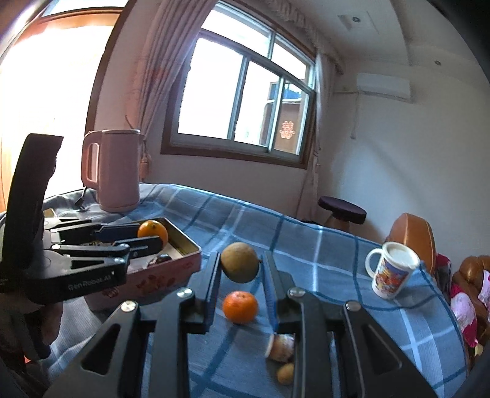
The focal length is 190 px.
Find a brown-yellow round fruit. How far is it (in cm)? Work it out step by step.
Position in the image: (239, 257)
Edges: (223, 270), (256, 255)
Size in pixels = sqrt((256 - 223)^2 + (270 - 255)^2) = 36 px
Actual size ≈ 2.2 cm
Distance from the camera = focal length * actual size / size in pixels = 190 * 2.2 / 36 = 11.6 cm
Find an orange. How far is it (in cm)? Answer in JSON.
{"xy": [240, 306], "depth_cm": 21.3}
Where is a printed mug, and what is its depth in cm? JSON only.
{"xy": [390, 265], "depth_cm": 26.2}
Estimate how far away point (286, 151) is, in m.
2.236
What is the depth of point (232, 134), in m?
1.570
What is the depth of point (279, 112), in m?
1.803
